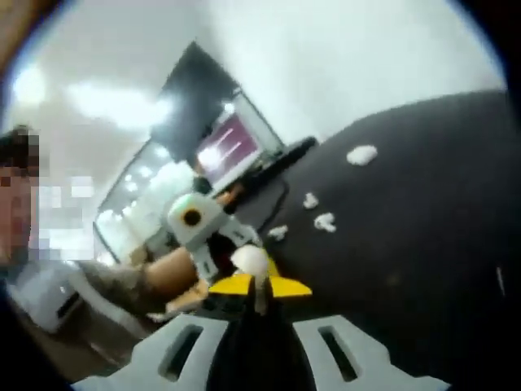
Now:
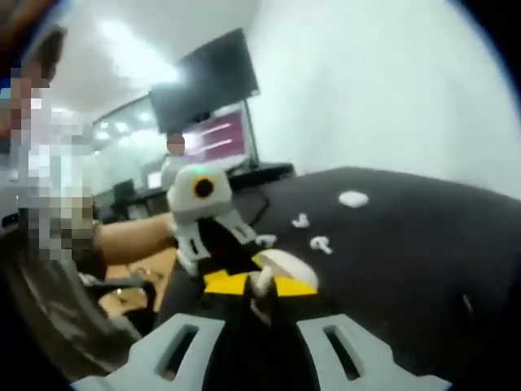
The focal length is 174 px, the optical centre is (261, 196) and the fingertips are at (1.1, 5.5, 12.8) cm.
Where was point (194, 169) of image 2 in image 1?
[178, 207]
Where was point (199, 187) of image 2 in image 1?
[189, 218]
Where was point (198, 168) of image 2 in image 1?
[181, 203]
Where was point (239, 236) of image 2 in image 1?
[237, 240]
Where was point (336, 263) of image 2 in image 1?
[339, 239]
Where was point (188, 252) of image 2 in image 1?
[204, 274]
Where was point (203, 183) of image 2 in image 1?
[189, 214]
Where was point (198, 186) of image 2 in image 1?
[186, 218]
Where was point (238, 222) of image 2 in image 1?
[236, 227]
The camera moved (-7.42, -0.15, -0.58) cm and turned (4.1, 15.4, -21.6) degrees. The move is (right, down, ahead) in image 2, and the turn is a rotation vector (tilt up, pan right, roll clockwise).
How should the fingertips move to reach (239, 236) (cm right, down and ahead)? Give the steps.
Match in image 1: (237, 240)
Lens distortion: small
With the camera's turn undone = (237, 240) rotated by (-4.1, -15.4, 21.6) degrees = (167, 235)
Disparity in x = 167 - 239 = -72 px
Pixels from centre = 167 - 261 = -94 px
Depth = (focal length · move right - pixels from centre · move ahead) / disparity = (174 · (-7.42) - (-94) · (-0.58)) / (-72) = (-1291.08 - 54.52) / (-72) = -1345.6 / (-72) = 18.7 cm
Right of the camera = (x - centre x) · depth / focal length = (239 - 261) · 18.7 / 174 = -2.4 cm
Down from the camera = (y - centre y) · depth / focal length = (236 - 196) · 18.7 / 174 = 4.3 cm
From the fingertips = (right, down, depth) - fingertips = (-2.4, 4.3, 18.7) - (1.1, 5.5, 12.8) = (-3.5, -1.2, 5.9) cm
Between the fingers? no
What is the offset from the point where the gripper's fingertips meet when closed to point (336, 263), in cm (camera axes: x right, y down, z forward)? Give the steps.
Match in image 1: (339, 239)
Lens distortion: too large to triangulate
Depth by eye ≈ 17.0 cm
Right of the camera ≈ 8.4 cm
Down from the camera ≈ 7.5 cm
From the fingertips = (right, down, depth) - fingertips = (8.4, 7.5, 17.0) - (1.1, 5.5, 12.8) = (7.3, 2.0, 4.2) cm
Between the fingers? no
